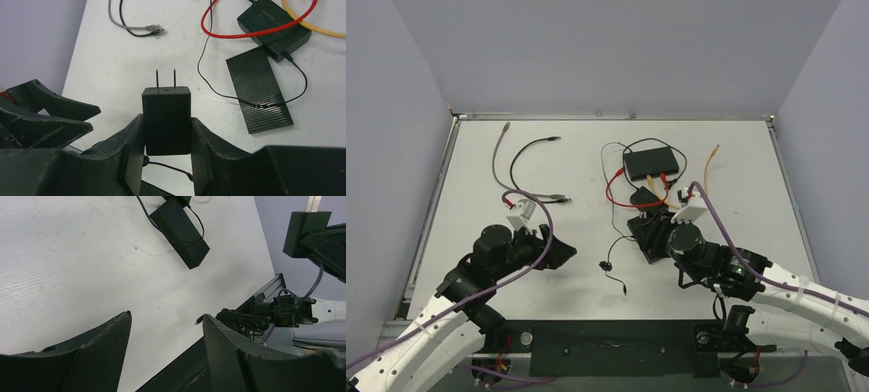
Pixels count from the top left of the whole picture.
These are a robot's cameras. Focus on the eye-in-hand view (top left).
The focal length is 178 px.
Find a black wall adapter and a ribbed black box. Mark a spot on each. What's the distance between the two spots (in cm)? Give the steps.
Black wall adapter: pixel (166, 102), depth ≈ 12.4 cm
Ribbed black box: pixel (259, 94), depth ≈ 28.7 cm
Gap across the image ≈ 14.6 cm
Depth gap = 28.7 - 12.4 = 16.3 cm
Total distance = sqrt(gap across the image^2 + depth gap^2) = sqrt(14.6^2 + 16.3^2) = 21.9 cm
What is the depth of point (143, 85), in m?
0.45
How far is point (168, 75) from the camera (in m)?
0.42
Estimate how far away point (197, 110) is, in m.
0.36
